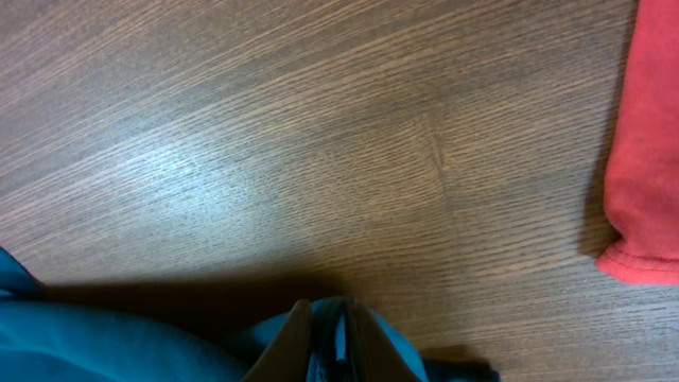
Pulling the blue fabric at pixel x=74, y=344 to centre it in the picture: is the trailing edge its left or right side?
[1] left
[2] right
1
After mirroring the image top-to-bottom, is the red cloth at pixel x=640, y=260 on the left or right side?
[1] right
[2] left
1
